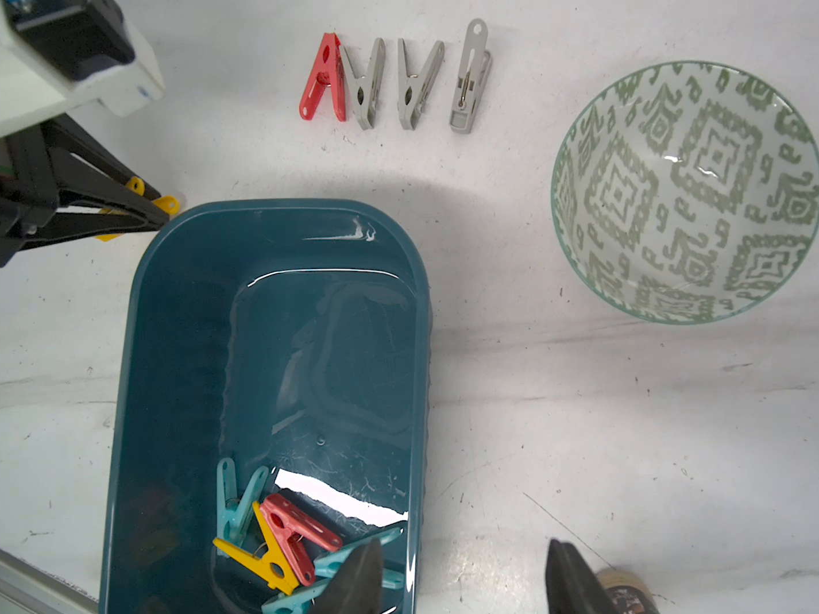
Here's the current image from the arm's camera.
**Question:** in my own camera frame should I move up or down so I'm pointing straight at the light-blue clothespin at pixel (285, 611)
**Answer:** Down

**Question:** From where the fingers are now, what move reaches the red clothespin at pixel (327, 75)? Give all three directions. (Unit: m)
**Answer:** Left by 0.099 m, then up by 0.124 m, then forward by 0.255 m

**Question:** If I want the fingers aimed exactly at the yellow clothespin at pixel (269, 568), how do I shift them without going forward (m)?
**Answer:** Left by 0.124 m, then down by 0.136 m

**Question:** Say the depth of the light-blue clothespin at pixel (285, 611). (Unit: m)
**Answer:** Around 0.243 m

